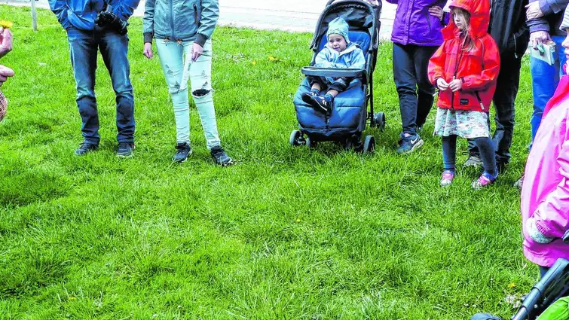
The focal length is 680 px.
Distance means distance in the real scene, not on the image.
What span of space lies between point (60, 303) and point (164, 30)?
270cm

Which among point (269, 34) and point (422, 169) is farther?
point (269, 34)

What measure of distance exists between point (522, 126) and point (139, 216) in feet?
12.7

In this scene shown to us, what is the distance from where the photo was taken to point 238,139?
20.8 ft

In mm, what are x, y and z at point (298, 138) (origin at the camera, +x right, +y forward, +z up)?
(124, 6159, 197)

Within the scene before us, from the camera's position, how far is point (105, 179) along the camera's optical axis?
5.38 m

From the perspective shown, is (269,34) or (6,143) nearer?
(6,143)

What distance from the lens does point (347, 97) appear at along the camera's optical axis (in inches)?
227

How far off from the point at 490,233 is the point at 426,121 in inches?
100.0

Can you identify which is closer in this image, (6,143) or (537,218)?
(537,218)

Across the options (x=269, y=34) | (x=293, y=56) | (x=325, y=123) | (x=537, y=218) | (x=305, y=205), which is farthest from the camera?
(x=269, y=34)

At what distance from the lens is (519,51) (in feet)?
17.7

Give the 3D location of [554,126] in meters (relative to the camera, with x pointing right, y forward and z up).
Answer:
(1.02, 2.68, 0.13)

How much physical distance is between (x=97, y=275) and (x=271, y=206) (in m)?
1.44

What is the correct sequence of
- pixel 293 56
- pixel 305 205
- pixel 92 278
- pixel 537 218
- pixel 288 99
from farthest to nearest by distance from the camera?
pixel 293 56, pixel 288 99, pixel 305 205, pixel 92 278, pixel 537 218

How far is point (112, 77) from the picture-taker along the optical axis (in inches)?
233

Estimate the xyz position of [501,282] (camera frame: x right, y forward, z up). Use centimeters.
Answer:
(119, 386, -68)

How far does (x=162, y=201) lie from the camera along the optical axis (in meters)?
4.96

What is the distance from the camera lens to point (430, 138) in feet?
20.8

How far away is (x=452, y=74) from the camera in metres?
5.09

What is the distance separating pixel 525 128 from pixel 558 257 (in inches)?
158

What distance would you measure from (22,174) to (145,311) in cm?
242

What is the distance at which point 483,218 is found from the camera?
4.67 m
